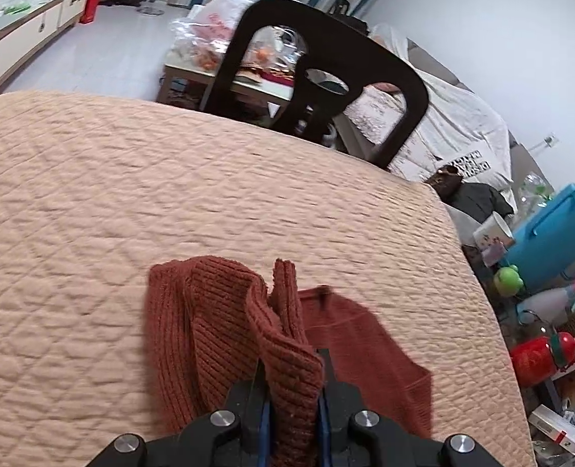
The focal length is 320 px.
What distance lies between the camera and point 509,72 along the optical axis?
168.4cm

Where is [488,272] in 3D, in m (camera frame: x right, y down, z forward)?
(0.413, 0.068, 0.548)

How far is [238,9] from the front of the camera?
40.50 inches

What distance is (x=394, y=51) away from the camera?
8.084 ft

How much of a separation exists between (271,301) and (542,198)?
938mm

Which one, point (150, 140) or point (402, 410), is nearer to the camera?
point (402, 410)

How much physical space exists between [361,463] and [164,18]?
11.616 ft

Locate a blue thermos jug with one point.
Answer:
[563,224]

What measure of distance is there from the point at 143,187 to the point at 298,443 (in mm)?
265

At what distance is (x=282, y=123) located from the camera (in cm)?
57.3

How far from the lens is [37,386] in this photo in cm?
13.8

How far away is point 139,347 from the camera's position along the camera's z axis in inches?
7.54

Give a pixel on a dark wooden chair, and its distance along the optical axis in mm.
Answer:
(323,76), 560 mm

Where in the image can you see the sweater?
[220, 332]

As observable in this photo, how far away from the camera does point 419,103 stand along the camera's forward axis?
54.3 cm

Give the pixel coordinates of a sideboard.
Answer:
[0,50]

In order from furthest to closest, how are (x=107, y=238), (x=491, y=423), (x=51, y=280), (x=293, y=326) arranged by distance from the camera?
1. (x=491, y=423)
2. (x=107, y=238)
3. (x=51, y=280)
4. (x=293, y=326)

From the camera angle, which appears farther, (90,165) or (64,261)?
(90,165)

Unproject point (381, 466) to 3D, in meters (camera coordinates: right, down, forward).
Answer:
(0.021, 0.050, 0.052)

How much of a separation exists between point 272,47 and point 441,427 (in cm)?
144.5

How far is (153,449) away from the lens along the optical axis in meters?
0.059
